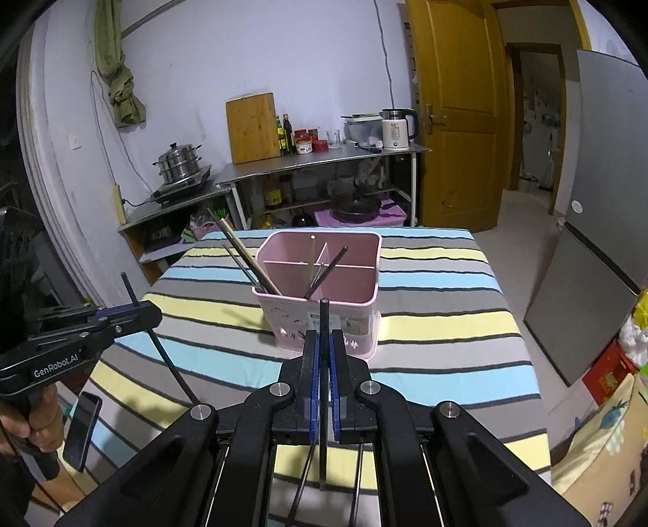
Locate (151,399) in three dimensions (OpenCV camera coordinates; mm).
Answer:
(-266, 206, 284)

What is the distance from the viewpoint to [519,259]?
1503mm

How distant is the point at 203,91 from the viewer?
1.240 m

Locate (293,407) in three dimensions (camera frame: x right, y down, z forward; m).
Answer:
(-0.010, 0.046, 0.072)

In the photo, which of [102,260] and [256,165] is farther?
[256,165]

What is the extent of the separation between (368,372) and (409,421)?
0.098ft

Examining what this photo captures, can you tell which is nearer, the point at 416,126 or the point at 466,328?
the point at 466,328

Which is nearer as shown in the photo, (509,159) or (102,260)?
(102,260)

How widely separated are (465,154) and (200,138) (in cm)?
178.8

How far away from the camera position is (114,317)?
0.127 metres

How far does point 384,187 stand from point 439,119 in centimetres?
62.3

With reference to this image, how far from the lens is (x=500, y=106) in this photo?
1.251 meters

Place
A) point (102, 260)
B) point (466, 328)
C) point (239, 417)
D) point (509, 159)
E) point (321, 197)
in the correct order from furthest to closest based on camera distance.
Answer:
point (509, 159) → point (321, 197) → point (102, 260) → point (466, 328) → point (239, 417)

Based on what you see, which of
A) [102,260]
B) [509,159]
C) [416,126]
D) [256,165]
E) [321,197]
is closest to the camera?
[102,260]

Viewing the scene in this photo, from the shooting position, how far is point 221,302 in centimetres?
44.8

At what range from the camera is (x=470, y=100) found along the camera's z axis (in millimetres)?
1218

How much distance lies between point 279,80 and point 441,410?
1779 millimetres

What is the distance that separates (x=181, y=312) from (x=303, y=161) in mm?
1061

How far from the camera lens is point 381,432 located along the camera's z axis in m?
0.059

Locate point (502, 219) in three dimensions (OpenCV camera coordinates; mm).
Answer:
(1700, -436, 1978)

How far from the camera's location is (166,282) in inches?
20.70

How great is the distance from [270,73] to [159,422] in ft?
5.825

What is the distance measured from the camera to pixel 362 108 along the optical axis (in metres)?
1.501
